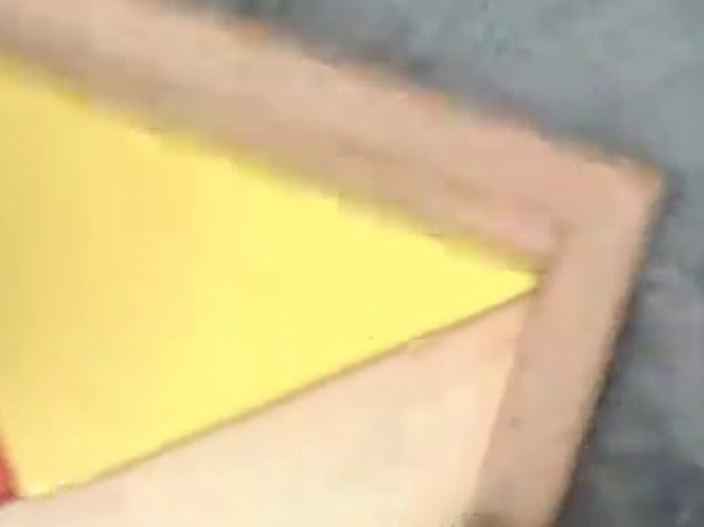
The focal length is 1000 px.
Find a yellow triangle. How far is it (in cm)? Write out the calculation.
Position in the image: (129, 283)
Edge pixels: (26, 492), (172, 133)
Apparent span = sqrt((172 - 26)^2 + (492 - 133)^2) = 388 px
Real span: about 4.9 cm
Distance from the camera = focal length * real span / apparent span = 1000 * 4.9 / 388 = 12.6 cm
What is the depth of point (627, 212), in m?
0.13
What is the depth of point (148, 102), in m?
0.13
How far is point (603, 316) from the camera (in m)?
0.13
